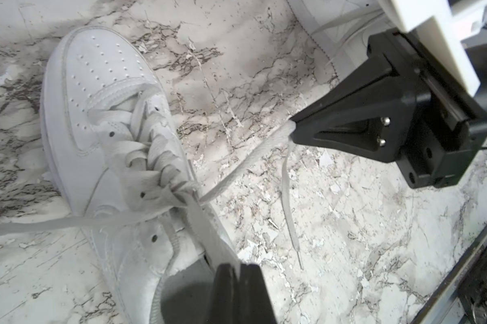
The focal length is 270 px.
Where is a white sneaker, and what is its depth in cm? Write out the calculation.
Location: (114, 151)
Opposite edges: (81, 215), (190, 168)
Size in pixels = √((190 - 81)² + (215 - 168)²) = 119 px
Physical size ≈ 8.4 cm
Distance = focal length × physical size / size in pixels = 270 × 8.4 / 119 = 19.1 cm
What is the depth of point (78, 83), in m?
0.204
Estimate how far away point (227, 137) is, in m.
0.302
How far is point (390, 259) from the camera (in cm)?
35.2
